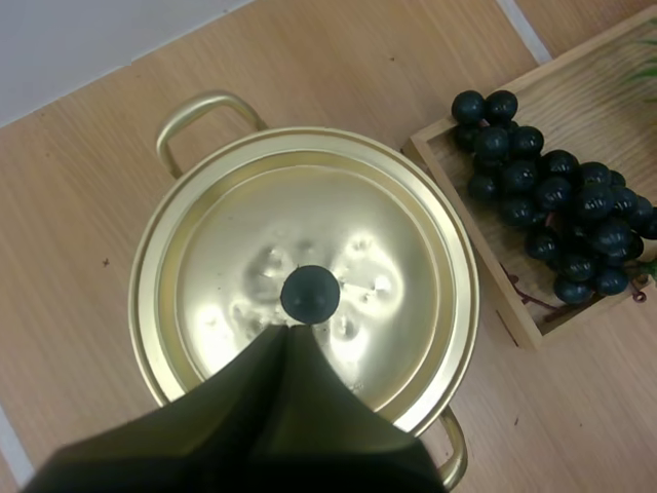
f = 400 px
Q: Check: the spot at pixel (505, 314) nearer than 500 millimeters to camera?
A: yes
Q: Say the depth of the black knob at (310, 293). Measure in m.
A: 0.169 meters
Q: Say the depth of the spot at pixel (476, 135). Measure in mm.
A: 249 millimeters
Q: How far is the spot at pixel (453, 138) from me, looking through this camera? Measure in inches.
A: 10.6 inches
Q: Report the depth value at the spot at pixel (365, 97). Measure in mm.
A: 285 millimeters
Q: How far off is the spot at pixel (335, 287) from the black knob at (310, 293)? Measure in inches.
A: 0.4 inches
